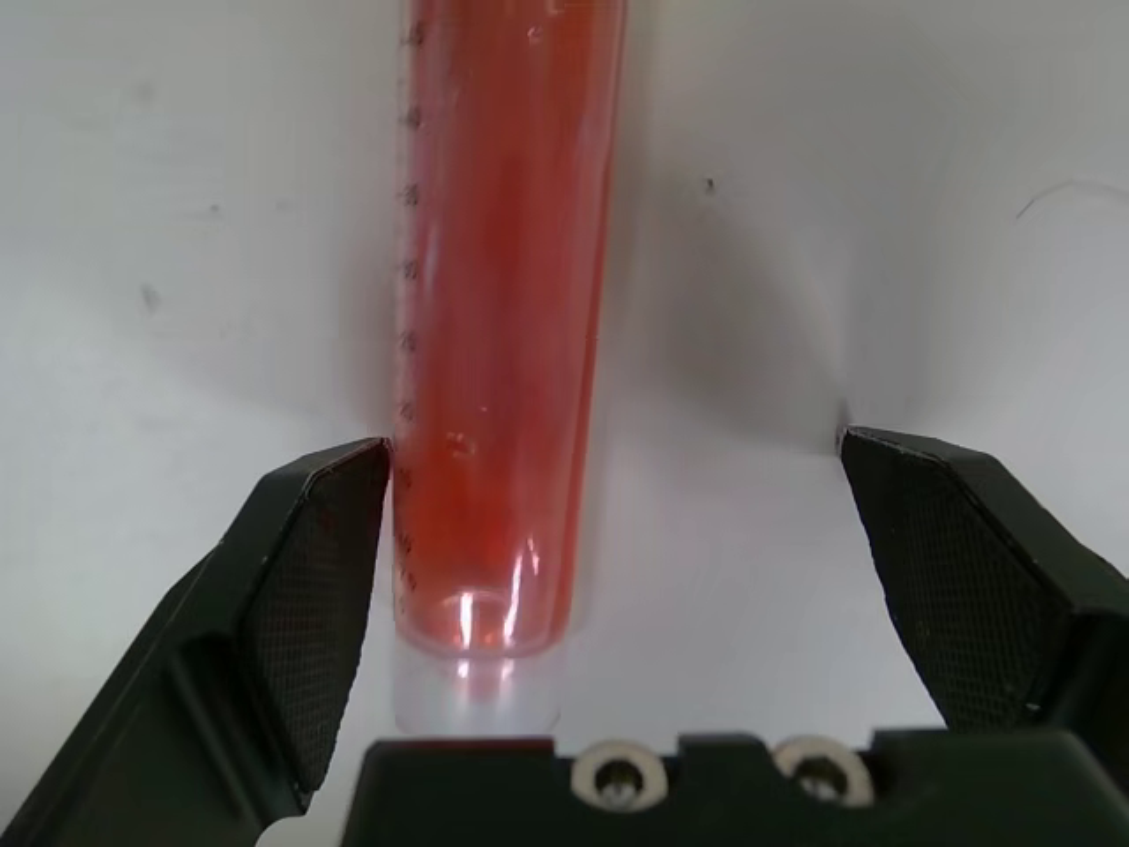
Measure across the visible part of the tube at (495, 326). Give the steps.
Physical span ≈ 2.6 cm
Edge pixels: (398, 318), (597, 335)
Apparent span = sqrt((597 - 398)^2 + (335 - 318)^2) = 200 px
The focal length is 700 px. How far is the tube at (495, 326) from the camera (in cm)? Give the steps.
Depth = focal length * physical span / apparent span = 700 * 2.6 / 200 = 9.1 cm
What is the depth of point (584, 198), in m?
0.084
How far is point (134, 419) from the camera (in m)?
0.112
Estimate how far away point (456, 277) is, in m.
0.084
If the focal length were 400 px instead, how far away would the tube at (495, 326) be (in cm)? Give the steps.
Depth = focal length * physical span / apparent span = 400 * 2.6 / 200 = 5.2 cm
